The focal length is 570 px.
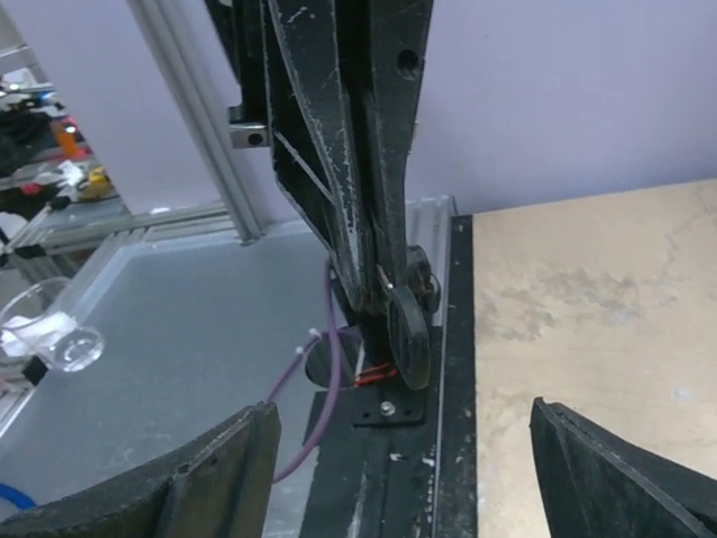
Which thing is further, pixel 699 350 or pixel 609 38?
pixel 609 38

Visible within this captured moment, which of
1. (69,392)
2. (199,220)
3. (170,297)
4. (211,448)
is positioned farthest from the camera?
(199,220)

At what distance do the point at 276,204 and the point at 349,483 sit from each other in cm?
48.2

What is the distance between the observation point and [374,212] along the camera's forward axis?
0.194 m

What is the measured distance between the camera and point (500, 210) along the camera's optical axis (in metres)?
0.795

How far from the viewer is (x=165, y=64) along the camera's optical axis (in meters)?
0.749

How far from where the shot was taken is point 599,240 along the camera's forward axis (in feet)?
2.150

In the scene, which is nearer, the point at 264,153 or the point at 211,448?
the point at 211,448

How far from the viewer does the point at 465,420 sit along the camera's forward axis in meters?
0.515

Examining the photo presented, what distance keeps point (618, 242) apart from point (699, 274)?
0.101 meters

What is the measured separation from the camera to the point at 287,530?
0.475m

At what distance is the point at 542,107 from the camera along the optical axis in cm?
70.0

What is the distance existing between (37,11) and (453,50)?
0.616 m

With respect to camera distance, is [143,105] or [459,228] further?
[143,105]

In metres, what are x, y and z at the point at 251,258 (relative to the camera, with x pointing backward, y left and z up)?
(-0.833, 0.150, 0.014)

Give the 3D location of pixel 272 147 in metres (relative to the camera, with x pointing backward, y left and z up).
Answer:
(-0.230, 0.033, 0.048)

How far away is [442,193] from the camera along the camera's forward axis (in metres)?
0.797

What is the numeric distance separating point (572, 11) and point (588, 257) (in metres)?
0.279

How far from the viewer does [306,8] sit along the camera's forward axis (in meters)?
0.177

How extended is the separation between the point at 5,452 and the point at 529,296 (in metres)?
0.603

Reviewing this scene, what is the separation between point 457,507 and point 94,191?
3.672 feet

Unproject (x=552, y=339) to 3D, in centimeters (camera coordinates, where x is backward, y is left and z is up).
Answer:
(-55.7, -19.7, -7.1)

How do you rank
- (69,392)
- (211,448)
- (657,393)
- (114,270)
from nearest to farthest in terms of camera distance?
(211,448) → (657,393) → (69,392) → (114,270)
